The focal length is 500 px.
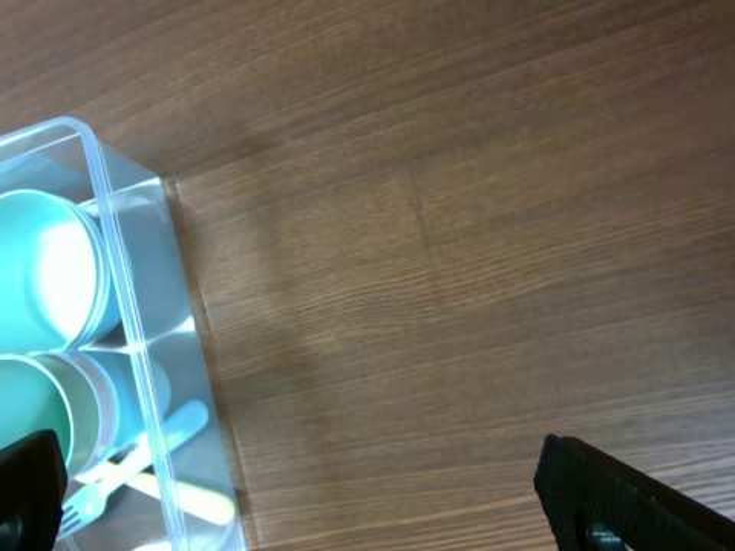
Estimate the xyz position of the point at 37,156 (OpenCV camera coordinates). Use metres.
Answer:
(-0.211, -0.076, 0.295)

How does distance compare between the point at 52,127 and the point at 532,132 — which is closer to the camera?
the point at 52,127

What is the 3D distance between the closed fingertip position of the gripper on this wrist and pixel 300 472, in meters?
0.269

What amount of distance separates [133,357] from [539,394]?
243 millimetres

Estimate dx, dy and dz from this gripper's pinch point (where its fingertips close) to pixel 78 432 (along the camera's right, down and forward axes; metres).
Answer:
(-0.139, 0.047, 0.148)

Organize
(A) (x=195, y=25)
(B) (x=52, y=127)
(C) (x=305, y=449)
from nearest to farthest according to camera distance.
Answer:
(B) (x=52, y=127)
(C) (x=305, y=449)
(A) (x=195, y=25)

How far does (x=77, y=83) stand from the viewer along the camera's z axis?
383mm

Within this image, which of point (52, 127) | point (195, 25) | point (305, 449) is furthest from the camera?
point (195, 25)

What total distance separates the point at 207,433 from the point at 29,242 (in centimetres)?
19.8

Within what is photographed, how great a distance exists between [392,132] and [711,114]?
0.188 metres

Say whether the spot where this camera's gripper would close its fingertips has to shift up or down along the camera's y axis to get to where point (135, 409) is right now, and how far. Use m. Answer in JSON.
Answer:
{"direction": "down", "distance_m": 0.048}

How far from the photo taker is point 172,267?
0.344 metres

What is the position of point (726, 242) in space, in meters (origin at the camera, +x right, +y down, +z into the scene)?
(0.208, -0.019, 0.311)

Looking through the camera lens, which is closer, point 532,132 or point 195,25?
point 532,132

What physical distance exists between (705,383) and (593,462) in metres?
0.277

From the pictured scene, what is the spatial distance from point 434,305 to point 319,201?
10.6 cm

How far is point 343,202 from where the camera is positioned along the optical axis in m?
0.345

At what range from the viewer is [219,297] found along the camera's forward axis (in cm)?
35.5

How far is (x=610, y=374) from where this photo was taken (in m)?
0.316

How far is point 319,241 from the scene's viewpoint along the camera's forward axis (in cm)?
34.7

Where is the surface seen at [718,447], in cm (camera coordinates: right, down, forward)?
(20.0, 9.9, 30.6)

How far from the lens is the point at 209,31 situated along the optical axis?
1.204ft

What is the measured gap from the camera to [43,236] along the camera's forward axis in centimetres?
35.1

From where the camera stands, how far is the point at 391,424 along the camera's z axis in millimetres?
333

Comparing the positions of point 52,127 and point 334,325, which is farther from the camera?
point 334,325

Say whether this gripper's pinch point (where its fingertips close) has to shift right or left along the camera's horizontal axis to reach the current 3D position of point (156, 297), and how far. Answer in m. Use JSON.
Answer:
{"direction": "left", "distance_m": 0.126}

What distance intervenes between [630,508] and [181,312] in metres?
0.316
